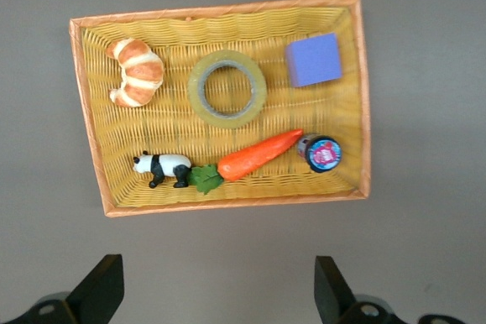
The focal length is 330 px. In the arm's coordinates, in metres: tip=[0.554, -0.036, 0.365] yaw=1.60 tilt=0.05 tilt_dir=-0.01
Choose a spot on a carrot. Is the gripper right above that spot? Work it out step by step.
Carrot: at (237, 164)
Where the gripper would land: (233, 162)
Error right in the image ≈ 0.007 m
Error up in the image ≈ -0.004 m
Image right, in the arm's axes = (cos(yaw), sin(yaw)) = (cos(1.60), sin(1.60)) = (-0.029, 1.000)
Image up, in the arm's axes = (-sin(yaw), cos(yaw)) = (-1.000, -0.029)
Move = error right × image right + error up × image up = 0.007 × (-0.029, 1.000) + (-0.004) × (-1.000, -0.029) = (0.004, 0.007) m
New position = tip + move = (0.554, -0.036) + (0.004, 0.007) = (0.558, -0.029) m
Distance to move = √(0.004² + 0.007²) = 0.008 m
Lined up (within 0.02 m)? 0.008 < 0.02, so yes
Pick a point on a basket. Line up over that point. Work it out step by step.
Basket: at (332, 108)
Where the gripper would land: (233, 162)
Error right in the image ≈ 0.155 m
Error up in the image ≈ 0.078 m
Image right, in the arm's axes = (cos(yaw), sin(yaw)) = (cos(1.60), sin(1.60)) = (-0.029, 1.000)
Image up, in the arm's axes = (-sin(yaw), cos(yaw)) = (-1.000, -0.029)
Move = error right × image right + error up × image up = 0.155 × (-0.029, 1.000) + 0.078 × (-1.000, -0.029) = (-0.082, 0.153) m
New position = tip + move = (0.554, -0.036) + (-0.082, 0.153) = (0.472, 0.117) m
Distance to move = √((-0.082)² + 0.153²) = 0.174 m
Lined up already (within 0.02 m)? 0.174 ≥ 0.02, so no
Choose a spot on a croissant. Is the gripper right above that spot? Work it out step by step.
Croissant: at (142, 68)
Where the gripper would land: (233, 162)
Error right in the image ≈ -0.125 m
Error up in the image ≈ 0.139 m
Image right, in the arm's axes = (cos(yaw), sin(yaw)) = (cos(1.60), sin(1.60)) = (-0.029, 1.000)
Image up, in the arm's axes = (-sin(yaw), cos(yaw)) = (-1.000, -0.029)
Move = error right × image right + error up × image up = -0.125 × (-0.029, 1.000) + 0.139 × (-1.000, -0.029) = (-0.135, -0.129) m
New position = tip + move = (0.554, -0.036) + (-0.135, -0.129) = (0.419, -0.165) m
Distance to move = √((-0.135)² + (-0.129)²) = 0.187 m
Lined up (within 0.02 m)? 0.187 ≥ 0.02, so no
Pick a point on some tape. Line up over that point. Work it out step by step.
Tape: at (222, 58)
Where the gripper would land: (233, 162)
Error right in the image ≈ -0.012 m
Error up in the image ≈ 0.150 m
Image right, in the arm's axes = (cos(yaw), sin(yaw)) = (cos(1.60), sin(1.60)) = (-0.029, 1.000)
Image up, in the arm's axes = (-sin(yaw), cos(yaw)) = (-1.000, -0.029)
Move = error right × image right + error up × image up = -0.012 × (-0.029, 1.000) + 0.150 × (-1.000, -0.029) = (-0.150, -0.016) m
New position = tip + move = (0.554, -0.036) + (-0.150, -0.016) = (0.404, -0.052) m
Distance to move = √((-0.150)² + (-0.016)²) = 0.151 m
Lined up already (within 0.02 m)? 0.151 ≥ 0.02, so no
